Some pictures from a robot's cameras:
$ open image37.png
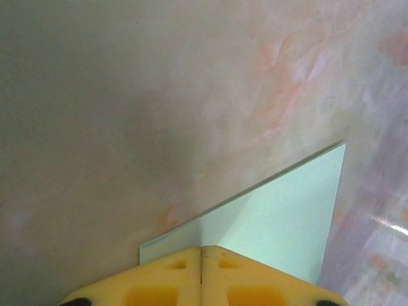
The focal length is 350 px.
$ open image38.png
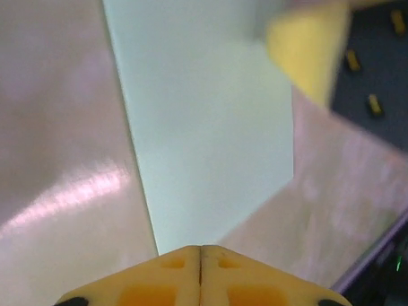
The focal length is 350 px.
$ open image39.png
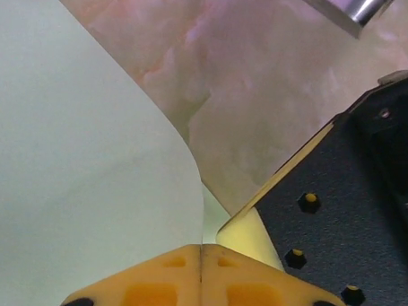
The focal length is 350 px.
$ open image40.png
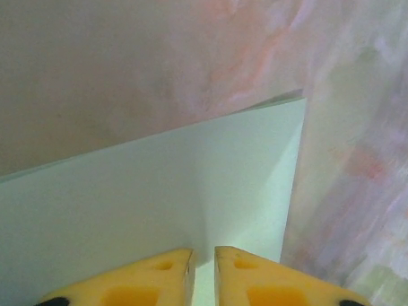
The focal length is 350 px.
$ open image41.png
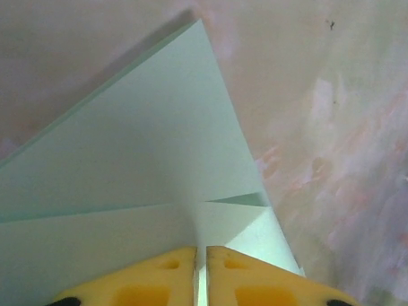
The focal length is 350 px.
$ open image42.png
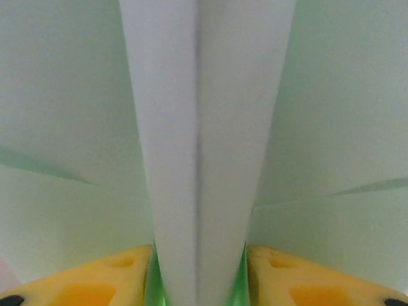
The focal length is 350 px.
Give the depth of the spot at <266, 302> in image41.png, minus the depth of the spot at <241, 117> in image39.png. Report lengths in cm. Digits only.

-9.9

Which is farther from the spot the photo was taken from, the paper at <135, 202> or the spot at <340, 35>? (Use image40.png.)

spot at <340, 35>

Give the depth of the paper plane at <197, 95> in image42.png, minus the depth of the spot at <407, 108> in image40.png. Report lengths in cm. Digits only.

-7.7

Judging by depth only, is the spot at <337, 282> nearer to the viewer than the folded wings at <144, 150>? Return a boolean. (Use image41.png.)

false

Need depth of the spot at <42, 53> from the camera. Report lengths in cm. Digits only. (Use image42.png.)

8.0

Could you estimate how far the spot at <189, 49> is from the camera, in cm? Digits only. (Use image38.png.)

13.0

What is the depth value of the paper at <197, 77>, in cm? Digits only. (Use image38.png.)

13.7

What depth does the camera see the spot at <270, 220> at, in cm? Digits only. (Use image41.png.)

11.7

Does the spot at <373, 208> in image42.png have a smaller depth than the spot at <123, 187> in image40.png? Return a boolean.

false

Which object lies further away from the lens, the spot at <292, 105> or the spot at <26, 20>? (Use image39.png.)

spot at <292, 105>

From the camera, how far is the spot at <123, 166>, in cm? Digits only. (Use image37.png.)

7.0

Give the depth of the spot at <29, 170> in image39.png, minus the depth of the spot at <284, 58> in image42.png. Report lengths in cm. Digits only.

4.9

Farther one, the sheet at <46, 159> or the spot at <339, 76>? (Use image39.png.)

spot at <339, 76>

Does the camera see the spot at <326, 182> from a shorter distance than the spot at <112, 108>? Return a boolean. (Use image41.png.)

false

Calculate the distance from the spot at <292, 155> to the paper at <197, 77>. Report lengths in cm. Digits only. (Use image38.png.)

9.1

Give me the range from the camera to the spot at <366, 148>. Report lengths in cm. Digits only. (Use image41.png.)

15.8

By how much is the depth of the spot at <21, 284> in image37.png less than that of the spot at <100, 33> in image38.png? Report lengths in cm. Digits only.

4.3

